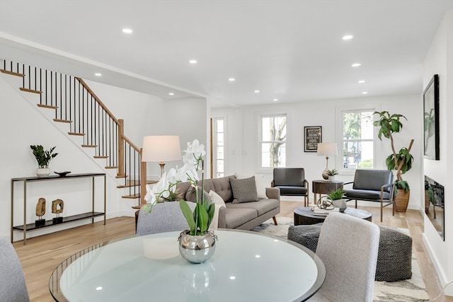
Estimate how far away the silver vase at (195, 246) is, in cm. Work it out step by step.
Endpoints: (177, 240), (217, 240)
True size ≈ 17.9 cm
Size in pixels = 217 - 177 = 40 px
Focal length ≈ 330 px
Distance from the camera = focal length · true size / size in pixels = 330 · 17.9 / 40 = 147.7 cm
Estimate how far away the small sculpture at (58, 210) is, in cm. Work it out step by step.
Endpoints: (57, 198), (57, 224)
True size ≈ 38.0 cm
Size in pixels = 224 - 198 = 26 px
Distance from the camera = focal length · true size / size in pixels = 330 · 38.0 / 26 = 482.3 cm
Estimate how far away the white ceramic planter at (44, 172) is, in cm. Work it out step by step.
Endpoints: (36, 172), (50, 172)
True size ≈ 20.8 cm
Size in pixels = 50 - 36 = 14 px
Distance from the camera = focal length · true size / size in pixels = 330 · 20.8 / 14 = 490.3 cm
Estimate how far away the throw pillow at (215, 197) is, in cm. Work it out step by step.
Endpoints: (209, 191), (225, 206)
True size ≈ 27.2 cm
Size in pixels = √((225 - 209)² + (206 - 191)²) = 22 px
Distance from the camera = focal length · true size / size in pixels = 330 · 27.2 / 22 = 408.0 cm
